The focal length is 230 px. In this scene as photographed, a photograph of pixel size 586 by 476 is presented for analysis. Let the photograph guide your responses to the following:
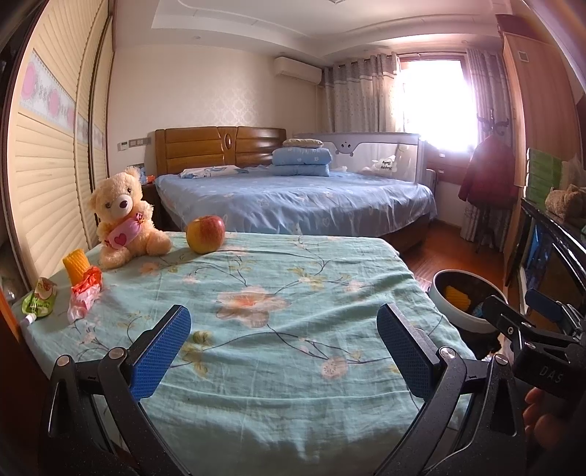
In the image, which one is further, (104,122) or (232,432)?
(104,122)

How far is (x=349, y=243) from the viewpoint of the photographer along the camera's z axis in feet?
1.736

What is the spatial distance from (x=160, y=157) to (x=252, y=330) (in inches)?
95.80

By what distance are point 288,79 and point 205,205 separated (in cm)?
306.8

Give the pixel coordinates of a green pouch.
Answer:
(38,300)

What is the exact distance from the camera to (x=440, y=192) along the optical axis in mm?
2170

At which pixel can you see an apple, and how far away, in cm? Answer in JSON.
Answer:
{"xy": [205, 234], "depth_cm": 46.4}

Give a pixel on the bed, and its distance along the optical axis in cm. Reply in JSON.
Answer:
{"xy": [293, 366], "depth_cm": 21.6}

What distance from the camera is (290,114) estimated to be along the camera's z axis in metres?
2.971

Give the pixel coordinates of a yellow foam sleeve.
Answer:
(75, 264)

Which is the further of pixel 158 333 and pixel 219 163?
pixel 219 163

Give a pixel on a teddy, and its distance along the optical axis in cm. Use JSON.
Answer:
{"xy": [122, 216], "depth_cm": 39.5}

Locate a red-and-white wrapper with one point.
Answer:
(84, 293)

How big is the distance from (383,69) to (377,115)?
696 mm

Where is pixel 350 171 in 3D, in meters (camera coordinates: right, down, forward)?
(0.752, -0.766, 2.333)

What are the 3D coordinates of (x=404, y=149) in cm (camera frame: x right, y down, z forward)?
(113.2, -84.4, 174.2)

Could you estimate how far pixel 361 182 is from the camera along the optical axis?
5.462ft

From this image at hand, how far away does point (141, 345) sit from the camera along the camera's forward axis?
69mm

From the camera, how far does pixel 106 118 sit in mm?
1613

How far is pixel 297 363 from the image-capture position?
0.221 metres

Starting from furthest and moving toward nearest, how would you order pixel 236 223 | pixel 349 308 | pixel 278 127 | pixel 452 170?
pixel 278 127
pixel 452 170
pixel 236 223
pixel 349 308

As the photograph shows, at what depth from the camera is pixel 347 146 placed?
2.257 meters

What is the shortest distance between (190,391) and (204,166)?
2559 millimetres
